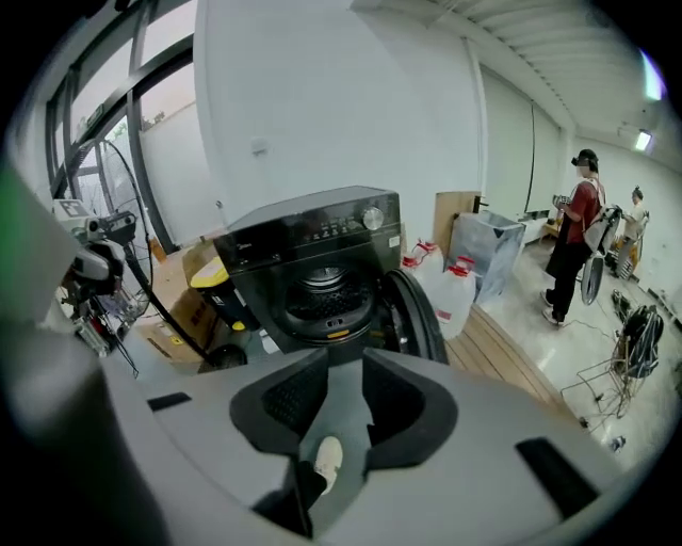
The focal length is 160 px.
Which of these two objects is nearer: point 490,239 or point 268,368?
point 268,368

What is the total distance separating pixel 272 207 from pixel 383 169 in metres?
0.885

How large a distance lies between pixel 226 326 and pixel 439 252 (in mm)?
1854

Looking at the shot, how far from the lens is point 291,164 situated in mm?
930

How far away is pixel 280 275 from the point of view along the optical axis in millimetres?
498

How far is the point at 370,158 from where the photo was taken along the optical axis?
3.343 ft

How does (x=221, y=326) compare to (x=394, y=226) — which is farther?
(x=221, y=326)

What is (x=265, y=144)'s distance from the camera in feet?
2.707

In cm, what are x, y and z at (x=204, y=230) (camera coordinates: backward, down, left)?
(-124.6, -39.9, 135.1)

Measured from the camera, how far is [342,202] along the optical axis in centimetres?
42.2

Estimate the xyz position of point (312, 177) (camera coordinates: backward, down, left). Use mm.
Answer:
(-1004, -649, 214)

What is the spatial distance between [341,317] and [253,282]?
0.417m

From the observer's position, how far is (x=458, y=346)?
88.7cm

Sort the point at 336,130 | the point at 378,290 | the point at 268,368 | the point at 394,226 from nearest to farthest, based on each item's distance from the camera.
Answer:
the point at 268,368 < the point at 394,226 < the point at 378,290 < the point at 336,130

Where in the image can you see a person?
[570, 240]

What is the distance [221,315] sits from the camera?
1083mm

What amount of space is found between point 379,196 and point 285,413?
49.0 centimetres

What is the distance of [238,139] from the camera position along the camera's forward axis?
75.7 cm

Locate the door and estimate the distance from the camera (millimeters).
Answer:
(410, 316), 261 millimeters
